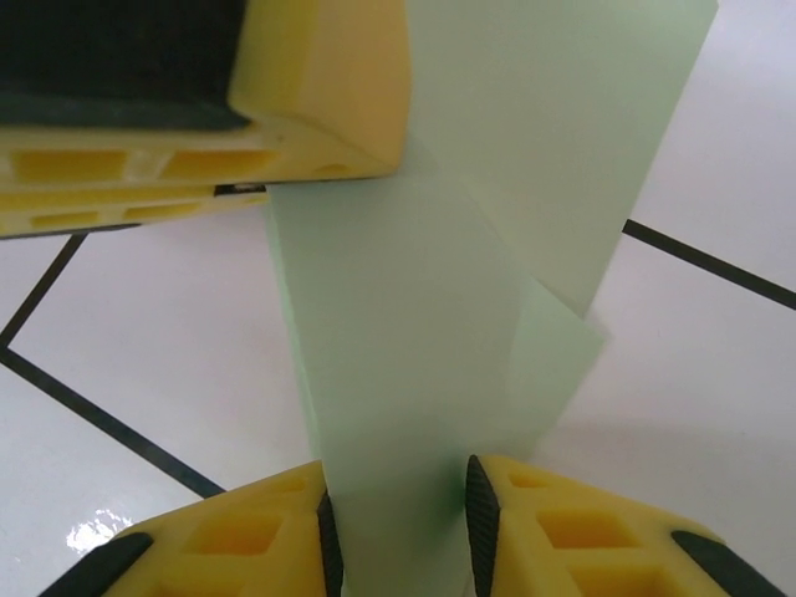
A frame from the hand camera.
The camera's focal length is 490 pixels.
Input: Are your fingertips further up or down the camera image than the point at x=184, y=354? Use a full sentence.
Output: In the camera image, the fingertips appear further down.
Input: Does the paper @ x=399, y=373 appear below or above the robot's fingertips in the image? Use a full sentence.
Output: The paper @ x=399, y=373 appears above the robot's fingertips in the image.
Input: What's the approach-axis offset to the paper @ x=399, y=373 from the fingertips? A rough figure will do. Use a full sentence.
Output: Along the tool axis, the paper sits beyond the tool tip by 1 inch.
